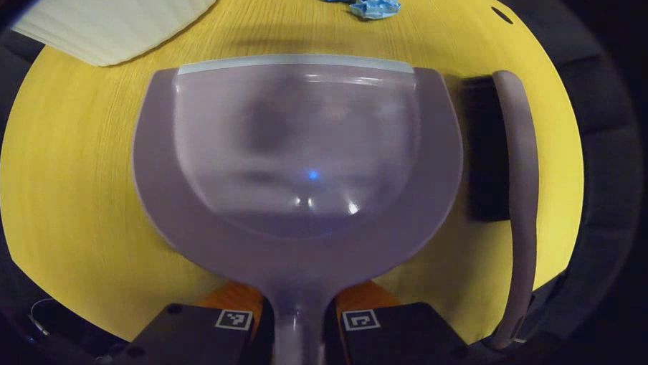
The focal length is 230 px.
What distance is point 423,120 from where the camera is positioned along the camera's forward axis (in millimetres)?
154

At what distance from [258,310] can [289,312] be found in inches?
0.79

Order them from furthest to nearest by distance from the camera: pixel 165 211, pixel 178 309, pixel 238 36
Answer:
pixel 238 36 → pixel 165 211 → pixel 178 309

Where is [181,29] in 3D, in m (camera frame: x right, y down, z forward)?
(-0.132, -0.171, 0.142)

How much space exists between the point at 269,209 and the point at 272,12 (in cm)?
20.3

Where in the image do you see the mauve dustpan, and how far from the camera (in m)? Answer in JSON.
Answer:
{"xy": [297, 148], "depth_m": 0.148}

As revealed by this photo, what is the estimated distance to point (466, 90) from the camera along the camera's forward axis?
17.8cm

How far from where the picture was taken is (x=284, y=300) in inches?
3.87

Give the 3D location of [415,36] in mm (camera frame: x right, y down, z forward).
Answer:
(98, -165, 173)

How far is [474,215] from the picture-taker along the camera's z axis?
0.176 meters

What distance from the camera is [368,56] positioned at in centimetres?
16.6

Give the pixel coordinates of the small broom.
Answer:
(516, 191)

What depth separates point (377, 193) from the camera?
0.507 feet

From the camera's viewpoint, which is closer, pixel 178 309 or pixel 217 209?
pixel 178 309

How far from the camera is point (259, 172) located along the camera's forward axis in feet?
0.474

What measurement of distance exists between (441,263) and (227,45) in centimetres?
28.3

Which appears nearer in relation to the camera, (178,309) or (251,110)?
(178,309)

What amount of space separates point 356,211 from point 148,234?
6.41 inches

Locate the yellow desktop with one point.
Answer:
[68, 191]

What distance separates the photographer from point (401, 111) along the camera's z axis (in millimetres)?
156
